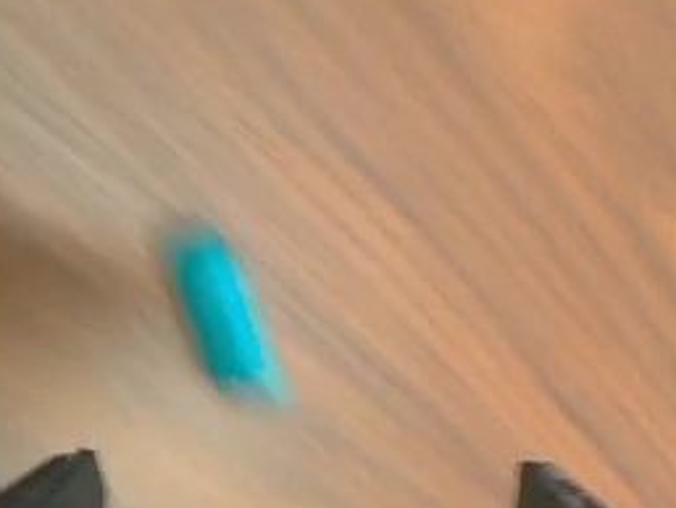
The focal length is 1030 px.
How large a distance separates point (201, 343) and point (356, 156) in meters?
0.05

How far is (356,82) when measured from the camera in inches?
8.26

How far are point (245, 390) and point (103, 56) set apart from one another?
0.229 ft

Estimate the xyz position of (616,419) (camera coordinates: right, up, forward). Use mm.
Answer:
(73, -43, 265)

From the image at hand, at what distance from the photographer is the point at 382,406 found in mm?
225

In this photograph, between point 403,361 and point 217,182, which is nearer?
point 217,182

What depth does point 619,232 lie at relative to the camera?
0.26 m

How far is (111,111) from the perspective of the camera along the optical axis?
0.606 feet

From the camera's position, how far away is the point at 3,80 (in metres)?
0.17

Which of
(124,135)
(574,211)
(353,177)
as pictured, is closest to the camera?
(124,135)

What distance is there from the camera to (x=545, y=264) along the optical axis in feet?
0.80

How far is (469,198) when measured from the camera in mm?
229

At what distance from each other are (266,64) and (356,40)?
0.068ft

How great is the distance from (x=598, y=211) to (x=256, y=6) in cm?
10.2

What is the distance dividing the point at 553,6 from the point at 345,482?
116 millimetres

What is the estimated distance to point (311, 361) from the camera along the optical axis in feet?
0.70

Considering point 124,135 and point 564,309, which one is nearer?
point 124,135

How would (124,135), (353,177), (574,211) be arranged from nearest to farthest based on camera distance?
(124,135) < (353,177) < (574,211)

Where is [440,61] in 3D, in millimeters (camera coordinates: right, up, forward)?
(22, 41, 220)

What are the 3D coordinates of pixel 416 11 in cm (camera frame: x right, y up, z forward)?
(1.6, 5.0, 21.5)

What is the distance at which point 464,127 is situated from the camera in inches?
8.88

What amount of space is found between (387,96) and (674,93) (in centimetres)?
8.7

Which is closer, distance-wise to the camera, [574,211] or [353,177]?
[353,177]
